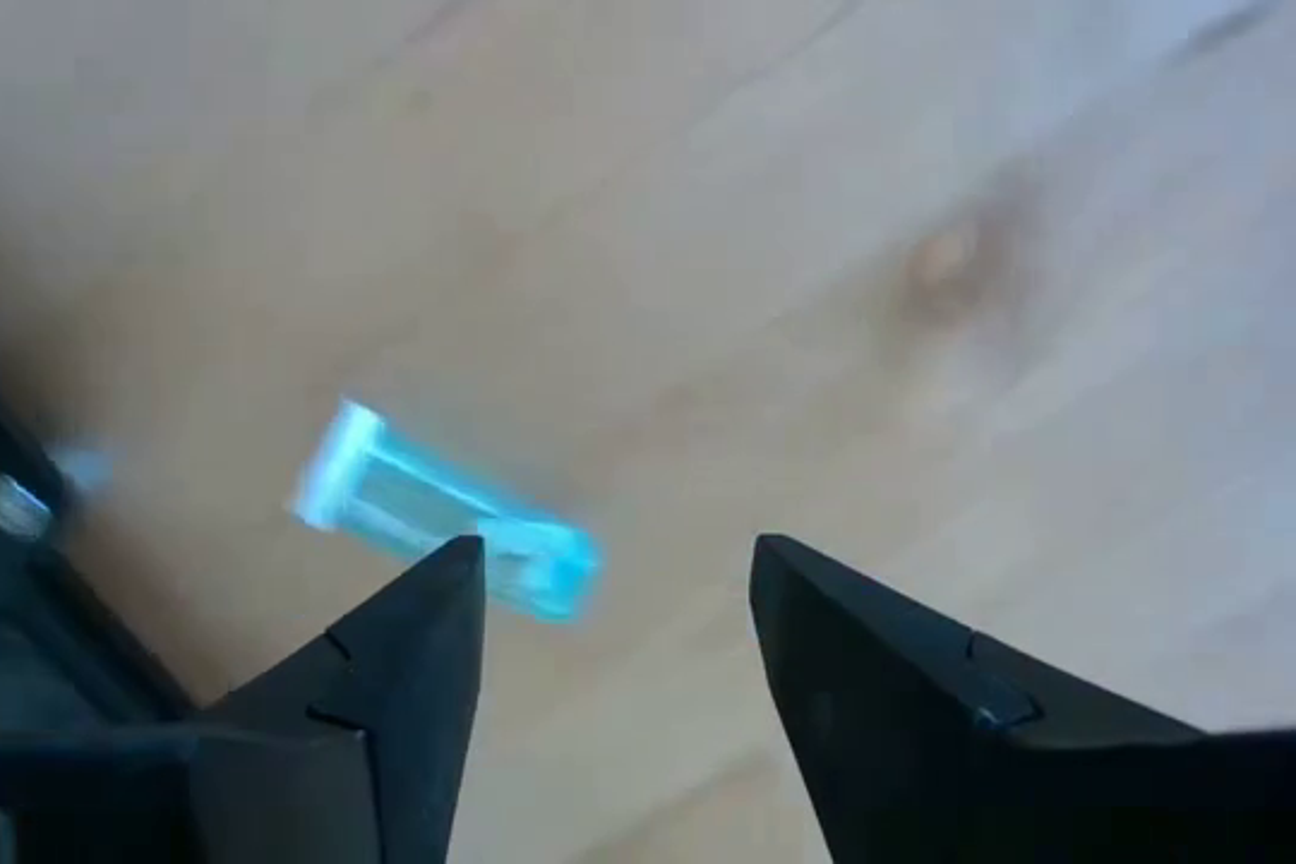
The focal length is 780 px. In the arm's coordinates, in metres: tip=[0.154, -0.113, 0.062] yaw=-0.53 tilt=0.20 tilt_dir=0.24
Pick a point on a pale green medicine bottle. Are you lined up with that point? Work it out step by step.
Pale green medicine bottle: at (445, 514)
Going straight down, the gripper lands at: (540, 453)
Offset right in the image ≈ -0.023 m
Offset up in the image ≈ -0.015 m
Image right, in the arm's axes = (cos(yaw), sin(yaw)) = (cos(-0.53), sin(-0.53)) = (0.863, -0.506)
Image up, in the arm's axes = (-sin(yaw), cos(yaw)) = (0.506, 0.863)
Move = offset right * image right + offset up * image up = -0.023 * (0.863, -0.506) + (-0.015) * (0.506, 0.863) = (-0.027, -0.001) m
New position = tip + move = (0.154, -0.113) + (-0.027, -0.001) = (0.127, -0.114) m
Distance to move = sqrt((-0.027)^2 + (-0.001)^2) = 0.027 m
Lined up (within 0.02 m)? 0.027 >= 0.02, so no
